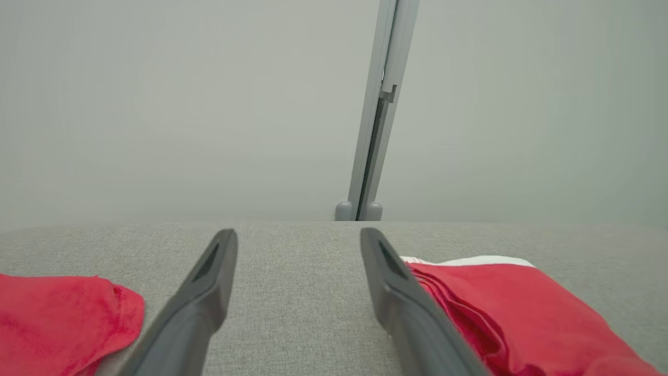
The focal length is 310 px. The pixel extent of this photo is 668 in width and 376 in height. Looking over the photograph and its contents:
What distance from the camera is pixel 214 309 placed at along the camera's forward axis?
73mm

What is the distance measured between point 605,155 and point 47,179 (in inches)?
50.79

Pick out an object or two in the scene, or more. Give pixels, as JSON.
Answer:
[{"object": "shorts", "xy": [539, 334]}]

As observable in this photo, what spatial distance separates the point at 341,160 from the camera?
698 millimetres

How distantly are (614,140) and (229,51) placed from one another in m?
0.92

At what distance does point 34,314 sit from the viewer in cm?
16.7

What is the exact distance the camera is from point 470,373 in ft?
0.19

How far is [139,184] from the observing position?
2.048 feet

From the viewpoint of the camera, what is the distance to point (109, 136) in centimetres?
57.4

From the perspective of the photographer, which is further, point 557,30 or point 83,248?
point 557,30

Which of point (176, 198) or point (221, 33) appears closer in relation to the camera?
point (221, 33)

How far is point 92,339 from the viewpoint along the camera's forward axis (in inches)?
6.99

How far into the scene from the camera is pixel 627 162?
842 millimetres

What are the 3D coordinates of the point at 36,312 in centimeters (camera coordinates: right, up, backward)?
(-18.8, -7.8, -16.9)

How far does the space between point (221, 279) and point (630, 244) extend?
0.57 meters

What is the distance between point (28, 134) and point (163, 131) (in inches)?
10.09

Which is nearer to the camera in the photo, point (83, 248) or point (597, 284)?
point (83, 248)

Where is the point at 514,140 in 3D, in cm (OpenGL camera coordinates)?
(41.3, 10.7, -75.3)
